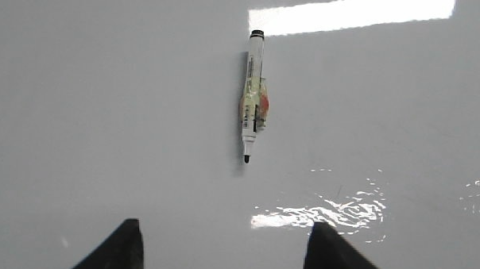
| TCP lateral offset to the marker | right: 3.3 cm |
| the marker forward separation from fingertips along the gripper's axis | 27.8 cm |
